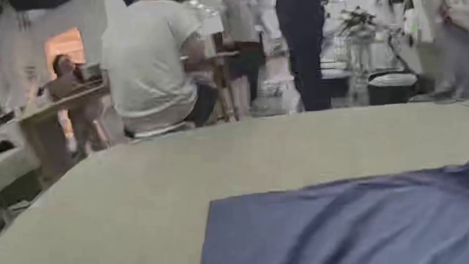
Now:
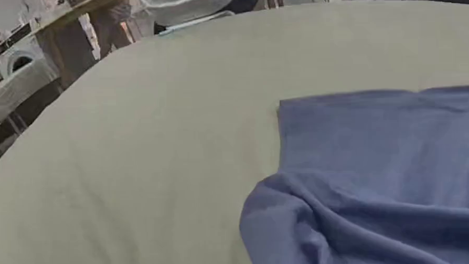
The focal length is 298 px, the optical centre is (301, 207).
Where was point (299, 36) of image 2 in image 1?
[233, 152]
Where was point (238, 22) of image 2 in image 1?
[190, 137]
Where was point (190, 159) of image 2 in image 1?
[153, 241]
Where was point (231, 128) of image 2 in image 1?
[178, 222]
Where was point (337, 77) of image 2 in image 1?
[250, 185]
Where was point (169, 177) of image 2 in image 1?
[140, 251]
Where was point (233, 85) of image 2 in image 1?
[182, 193]
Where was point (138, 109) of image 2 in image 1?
[117, 207]
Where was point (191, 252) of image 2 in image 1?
out of view
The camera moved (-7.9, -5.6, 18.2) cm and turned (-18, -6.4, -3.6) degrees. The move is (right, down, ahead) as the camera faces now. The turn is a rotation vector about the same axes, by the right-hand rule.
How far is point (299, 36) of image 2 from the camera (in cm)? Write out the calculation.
Match in image 1: (233, 152)
Lens distortion: too large to triangulate
Estimated depth ≈ 54.1 cm
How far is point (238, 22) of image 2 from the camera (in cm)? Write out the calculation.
Match in image 1: (190, 137)
Lens distortion: too large to triangulate
Estimated depth ≈ 72.6 cm
